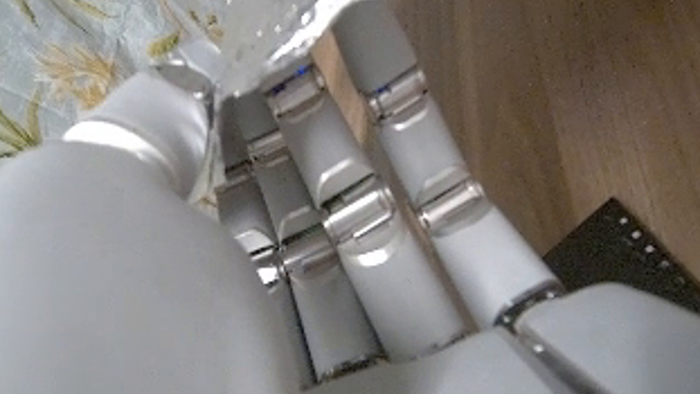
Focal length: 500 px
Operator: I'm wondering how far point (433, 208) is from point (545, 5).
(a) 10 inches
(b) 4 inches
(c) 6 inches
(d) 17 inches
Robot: (a) 10 inches
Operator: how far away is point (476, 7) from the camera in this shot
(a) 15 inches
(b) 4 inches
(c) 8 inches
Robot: (a) 15 inches
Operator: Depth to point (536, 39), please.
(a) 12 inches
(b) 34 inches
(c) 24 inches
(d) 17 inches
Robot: (a) 12 inches
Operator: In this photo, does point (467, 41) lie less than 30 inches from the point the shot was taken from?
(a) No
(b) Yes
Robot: (b) Yes
